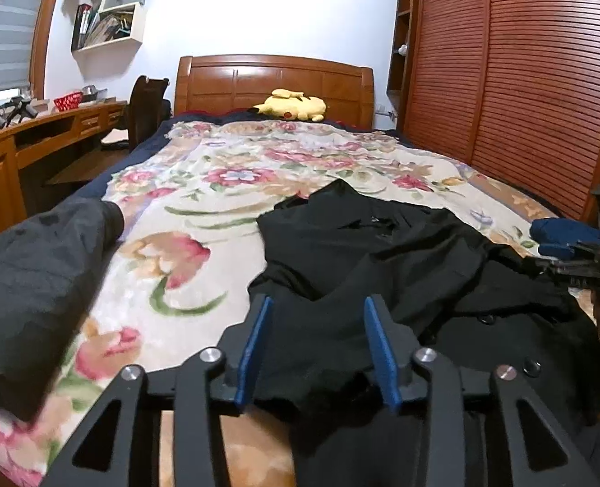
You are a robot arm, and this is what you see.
pixel (368, 194)-pixel (450, 100) closer to camera = pixel (368, 194)
Distance (pixel (176, 213), pixel (140, 88)) (centimeters) = 89.4
spatial distance pixel (368, 194) to pixel (450, 100) (centimeters) = 103.3
spatial distance pixel (349, 289) to pixel (350, 445) (centimeters) = 17.2
estimated depth of pixel (397, 51) (centimeters) = 159.2
pixel (140, 88) distance from viewpoint (centimeters) = 94.9
pixel (176, 213) depth (centimeters) = 52.1
